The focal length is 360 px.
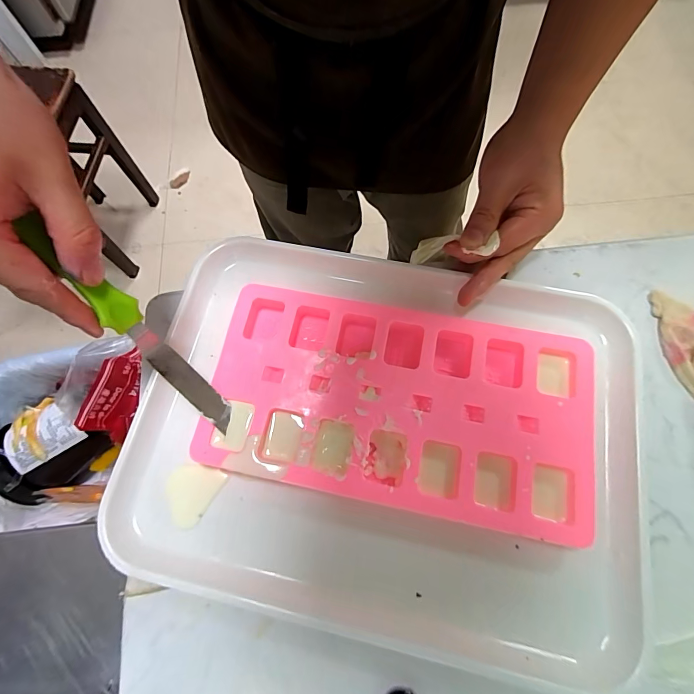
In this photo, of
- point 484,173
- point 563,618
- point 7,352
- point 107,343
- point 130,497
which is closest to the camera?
point 563,618

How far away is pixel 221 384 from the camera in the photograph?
0.285m

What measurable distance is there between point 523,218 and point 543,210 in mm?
15

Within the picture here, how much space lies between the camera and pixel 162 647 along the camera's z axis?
0.810 feet

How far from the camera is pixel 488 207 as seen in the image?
29.1cm

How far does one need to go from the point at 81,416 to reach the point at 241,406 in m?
0.373

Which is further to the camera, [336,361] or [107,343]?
[107,343]

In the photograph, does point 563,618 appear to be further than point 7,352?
No

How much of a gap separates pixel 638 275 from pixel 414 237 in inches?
14.95

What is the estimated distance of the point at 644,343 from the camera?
0.983 feet

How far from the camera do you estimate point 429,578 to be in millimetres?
255

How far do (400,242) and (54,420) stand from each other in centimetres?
64.4

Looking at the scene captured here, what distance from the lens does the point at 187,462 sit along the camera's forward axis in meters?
0.289

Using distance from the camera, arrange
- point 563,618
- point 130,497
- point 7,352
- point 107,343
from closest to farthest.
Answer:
point 563,618
point 130,497
point 107,343
point 7,352

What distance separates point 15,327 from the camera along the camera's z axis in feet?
4.292

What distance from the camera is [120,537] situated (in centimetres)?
26.0

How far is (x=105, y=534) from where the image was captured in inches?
10.18

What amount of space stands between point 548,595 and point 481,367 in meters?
0.157

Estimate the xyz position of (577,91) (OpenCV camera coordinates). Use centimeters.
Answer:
(18.6, -20.6, 29.5)

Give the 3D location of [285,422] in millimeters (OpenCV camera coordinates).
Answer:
(-47, 57, 278)

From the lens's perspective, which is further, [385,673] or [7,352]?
[7,352]

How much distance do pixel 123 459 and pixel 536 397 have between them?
31.5cm

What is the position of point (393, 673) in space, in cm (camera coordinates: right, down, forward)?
(3.1, 21.6, 24.1)
